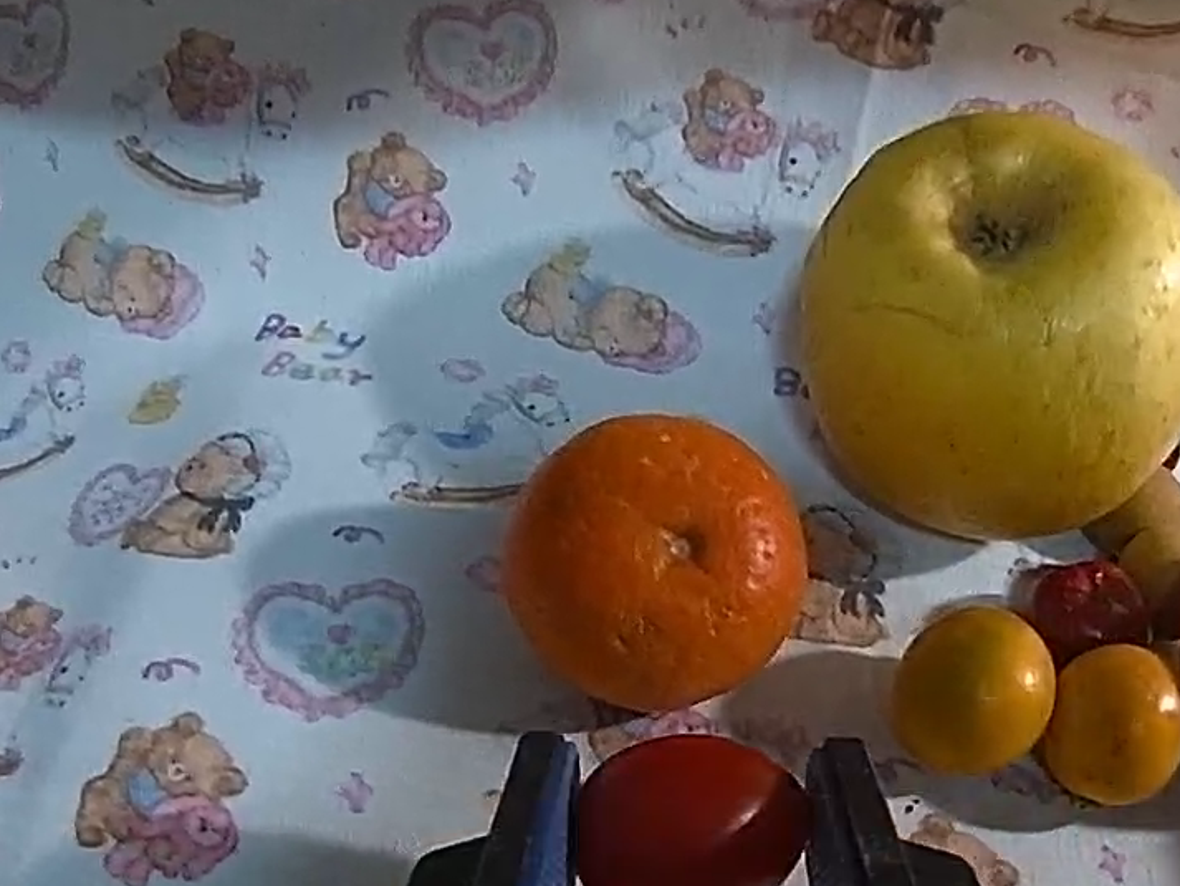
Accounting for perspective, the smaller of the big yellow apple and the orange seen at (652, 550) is the orange.
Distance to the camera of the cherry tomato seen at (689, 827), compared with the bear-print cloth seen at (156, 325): closer.
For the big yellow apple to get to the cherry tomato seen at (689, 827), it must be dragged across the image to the left.
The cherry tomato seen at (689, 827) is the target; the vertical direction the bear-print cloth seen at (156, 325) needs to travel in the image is down.
